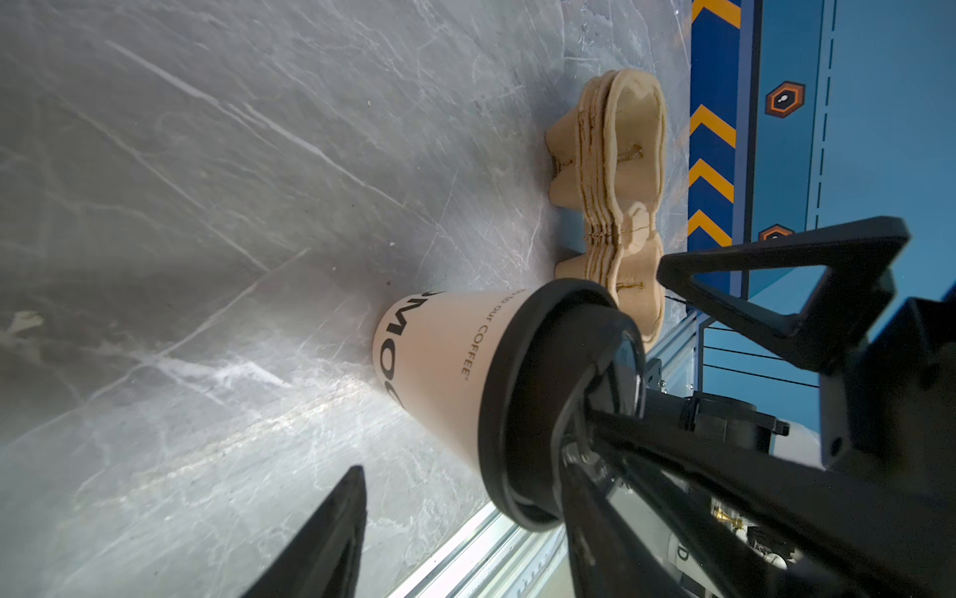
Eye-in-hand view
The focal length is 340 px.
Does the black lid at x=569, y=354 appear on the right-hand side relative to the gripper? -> Yes
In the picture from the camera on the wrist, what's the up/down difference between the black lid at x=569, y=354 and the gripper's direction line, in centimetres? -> Up by 2.4 centimetres
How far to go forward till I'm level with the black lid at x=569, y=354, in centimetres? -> Approx. 2.5 centimetres
